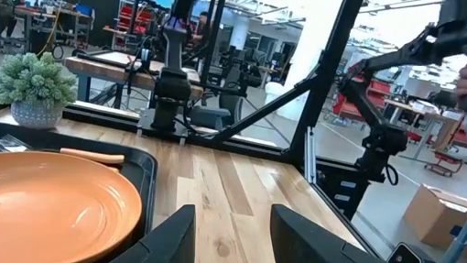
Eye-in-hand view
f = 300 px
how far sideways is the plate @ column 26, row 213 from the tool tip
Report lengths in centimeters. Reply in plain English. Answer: To line the gripper up with the plate, it needs to move 23.8 centimeters left.
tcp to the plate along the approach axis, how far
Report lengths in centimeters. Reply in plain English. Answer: Projected onto the approach axis, the distance from the fingertips to the plate comes to 22.4 centimeters.
